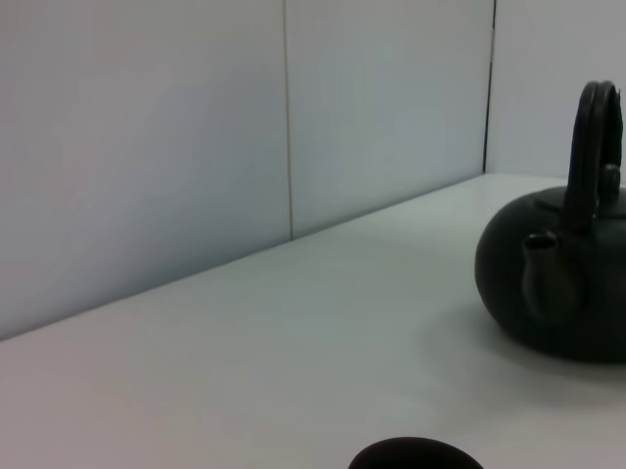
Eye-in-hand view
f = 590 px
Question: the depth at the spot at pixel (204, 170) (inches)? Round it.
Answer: Around 21 in

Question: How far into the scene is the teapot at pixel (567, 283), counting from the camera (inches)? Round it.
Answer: Around 11 in

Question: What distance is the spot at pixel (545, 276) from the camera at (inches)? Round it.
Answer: Around 11 in

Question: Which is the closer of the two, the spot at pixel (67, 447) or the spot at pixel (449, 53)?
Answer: The spot at pixel (67, 447)

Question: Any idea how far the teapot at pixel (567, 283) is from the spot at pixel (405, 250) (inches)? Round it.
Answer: Around 11 in

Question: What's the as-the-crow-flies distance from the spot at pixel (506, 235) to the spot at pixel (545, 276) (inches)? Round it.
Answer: Around 3 in

